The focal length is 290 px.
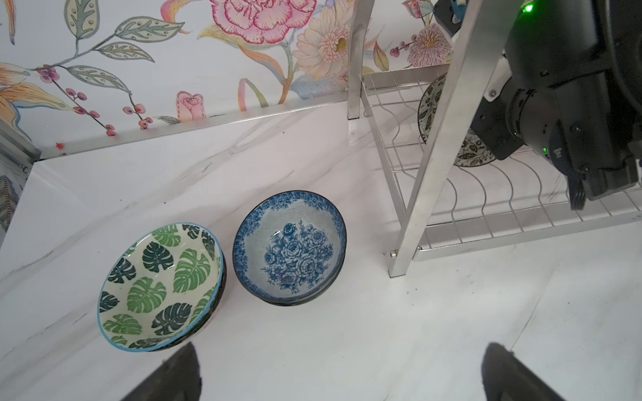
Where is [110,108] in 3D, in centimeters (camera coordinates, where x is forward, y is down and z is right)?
(49.0, -13.9, -33.5)

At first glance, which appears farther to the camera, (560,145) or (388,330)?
(388,330)

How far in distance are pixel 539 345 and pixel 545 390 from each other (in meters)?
0.306

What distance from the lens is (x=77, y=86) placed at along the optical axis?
0.457m

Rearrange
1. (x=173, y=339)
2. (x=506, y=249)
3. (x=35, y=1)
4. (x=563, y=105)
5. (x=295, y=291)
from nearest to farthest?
(x=563, y=105) < (x=173, y=339) < (x=295, y=291) < (x=506, y=249) < (x=35, y=1)

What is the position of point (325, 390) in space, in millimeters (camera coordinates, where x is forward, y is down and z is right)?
(294, 179, 6)

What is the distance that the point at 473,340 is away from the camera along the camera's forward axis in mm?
303

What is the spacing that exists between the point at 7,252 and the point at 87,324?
0.162 m

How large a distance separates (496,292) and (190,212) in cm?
40.3

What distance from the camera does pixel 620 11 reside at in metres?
0.124

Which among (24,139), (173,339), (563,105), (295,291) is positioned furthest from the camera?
(24,139)

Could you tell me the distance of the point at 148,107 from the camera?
0.501m

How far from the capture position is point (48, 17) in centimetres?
39.0

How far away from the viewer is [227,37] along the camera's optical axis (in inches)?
17.61

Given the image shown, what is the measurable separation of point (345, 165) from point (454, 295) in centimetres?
22.3

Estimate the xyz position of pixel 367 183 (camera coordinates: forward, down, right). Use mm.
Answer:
(416, -23, 69)

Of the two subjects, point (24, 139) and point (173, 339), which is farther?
point (24, 139)

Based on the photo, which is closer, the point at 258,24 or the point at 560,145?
the point at 560,145

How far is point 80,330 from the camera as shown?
1.136 feet

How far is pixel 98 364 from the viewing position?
32.6 centimetres

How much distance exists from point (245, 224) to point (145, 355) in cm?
17.1

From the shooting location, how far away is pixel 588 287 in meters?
0.320

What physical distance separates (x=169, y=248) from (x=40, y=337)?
0.551 ft
